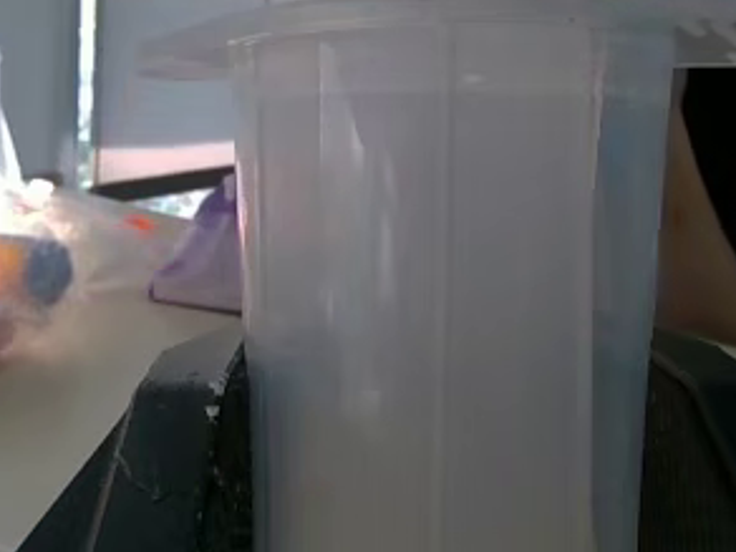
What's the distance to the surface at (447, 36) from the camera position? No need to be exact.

approx. 7 cm

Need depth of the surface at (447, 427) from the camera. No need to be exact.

approx. 8 cm

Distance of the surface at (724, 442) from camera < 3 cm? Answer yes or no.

no

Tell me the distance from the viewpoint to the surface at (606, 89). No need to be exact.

approx. 8 cm

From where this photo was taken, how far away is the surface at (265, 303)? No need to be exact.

approx. 9 cm

